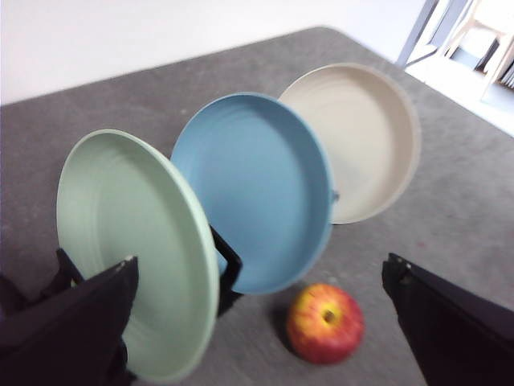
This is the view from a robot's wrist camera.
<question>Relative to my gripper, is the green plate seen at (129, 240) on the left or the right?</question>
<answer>left</answer>
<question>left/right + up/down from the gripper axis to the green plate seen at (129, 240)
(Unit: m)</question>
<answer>left: 0.118 m, down: 0.081 m</answer>
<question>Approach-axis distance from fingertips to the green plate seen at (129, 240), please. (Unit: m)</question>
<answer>0.174 m</answer>
